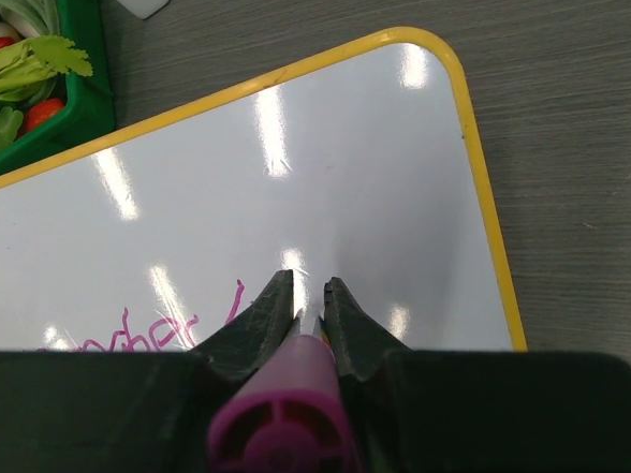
[request] Given 40 centimetres, is the board seen at <380, 171> nearer the camera than that? True or false?
[reply] True
[request] Report the depth value at the magenta marker seen at <281, 429>. Give it in cm. Leave out the unit.
[reply] 5.1
[request] Tell me the distance between the camera and the spot at <93, 176>. Give it in cm. Leave out the unit.
[reply] 20.2
